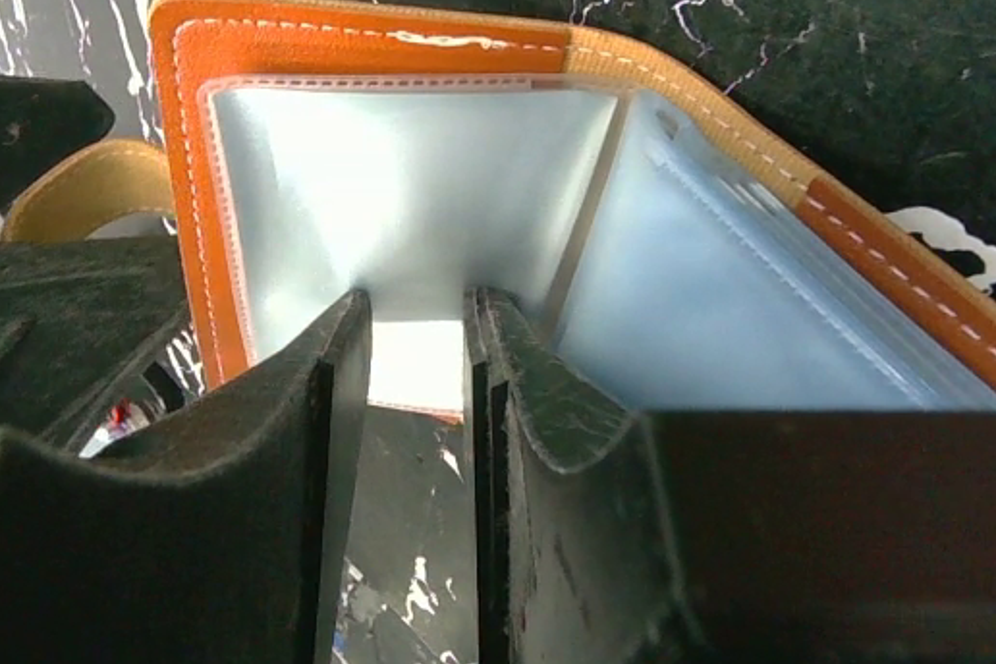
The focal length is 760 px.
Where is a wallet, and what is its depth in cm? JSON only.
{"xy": [410, 155], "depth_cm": 12.2}
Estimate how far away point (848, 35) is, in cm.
9.0
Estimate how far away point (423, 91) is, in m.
0.114
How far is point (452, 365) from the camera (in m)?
0.159
